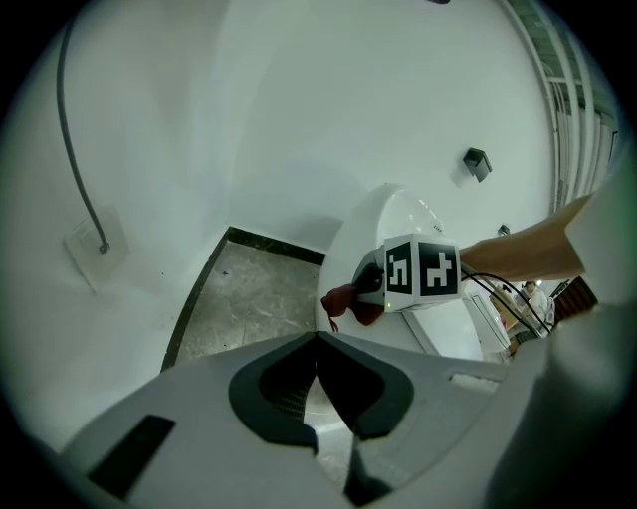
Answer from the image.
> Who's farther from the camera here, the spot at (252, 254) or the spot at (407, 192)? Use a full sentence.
As for the spot at (252, 254) and the spot at (407, 192), the farther away is the spot at (252, 254).
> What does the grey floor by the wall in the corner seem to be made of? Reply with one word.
Stone
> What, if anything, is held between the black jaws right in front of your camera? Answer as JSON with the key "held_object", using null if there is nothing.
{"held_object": null}
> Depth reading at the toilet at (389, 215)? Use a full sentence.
The camera sees the toilet at (389, 215) at a depth of 39.5 cm.
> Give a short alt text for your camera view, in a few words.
Gripper and marker cube in a white-walled bathroom
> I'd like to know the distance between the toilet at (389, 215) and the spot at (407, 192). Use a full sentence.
The segment joining the toilet at (389, 215) and the spot at (407, 192) has a length of 12.1 cm.
